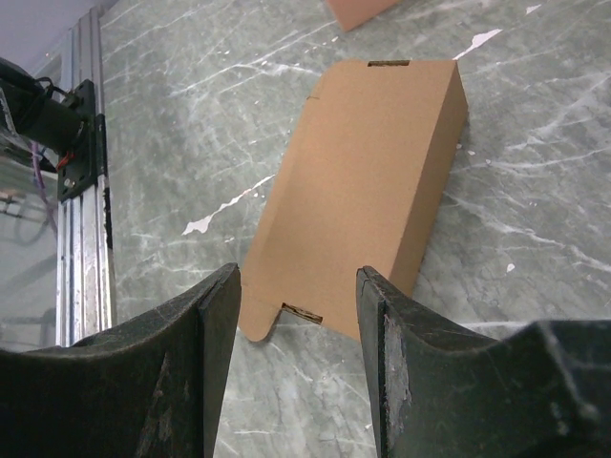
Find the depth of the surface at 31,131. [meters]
0.469

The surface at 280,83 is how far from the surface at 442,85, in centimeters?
19.3

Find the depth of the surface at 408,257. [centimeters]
22.7

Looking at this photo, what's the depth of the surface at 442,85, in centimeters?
22.9

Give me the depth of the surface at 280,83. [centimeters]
37.5

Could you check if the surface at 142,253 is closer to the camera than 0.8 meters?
Yes

